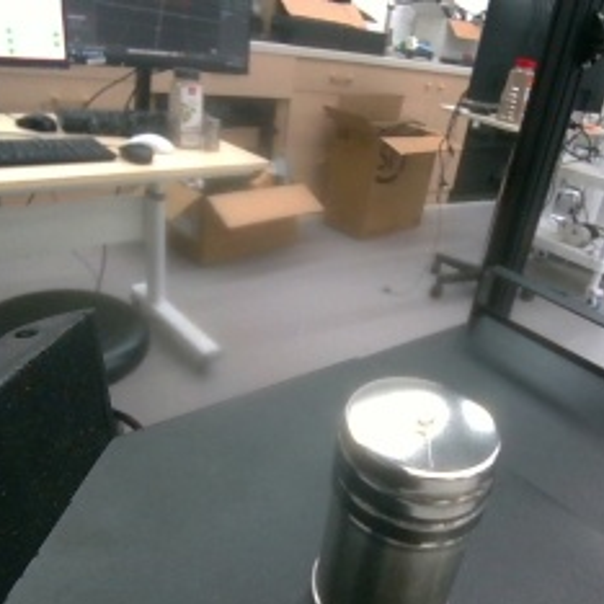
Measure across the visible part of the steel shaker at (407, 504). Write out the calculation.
Physical size ≈ 3.6 cm
Edges: (334, 491), (479, 517)
Size in pixels = √((479 − 334)² + (517 − 491)²) = 147 px
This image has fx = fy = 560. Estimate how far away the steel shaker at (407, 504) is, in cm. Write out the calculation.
Depth = focal length × physical size ÷ size in pixels = 560 × 3.6 ÷ 147 = 13.7 cm
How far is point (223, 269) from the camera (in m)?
2.292
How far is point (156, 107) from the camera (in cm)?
171.5
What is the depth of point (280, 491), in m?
0.219
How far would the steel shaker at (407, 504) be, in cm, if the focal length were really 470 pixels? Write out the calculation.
Depth = focal length × physical size ÷ size in pixels = 470 × 3.6 ÷ 147 = 11.5 cm
